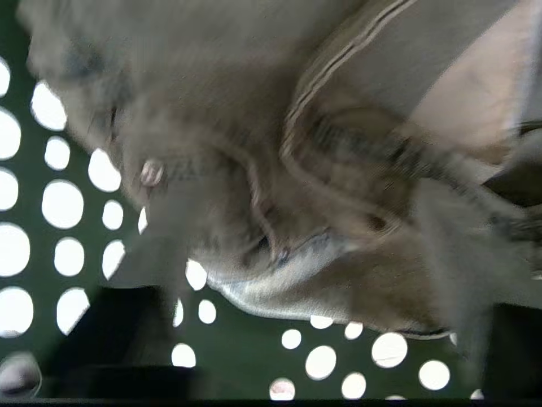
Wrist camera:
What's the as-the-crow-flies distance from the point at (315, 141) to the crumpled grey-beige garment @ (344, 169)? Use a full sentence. The real-world distance between the point at (315, 141) and the crumpled grey-beige garment @ (344, 169) is approximately 2 cm.
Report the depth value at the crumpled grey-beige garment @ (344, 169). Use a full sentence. From the lens, the crumpled grey-beige garment @ (344, 169) is about 16 cm away.
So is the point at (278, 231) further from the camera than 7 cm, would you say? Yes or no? yes
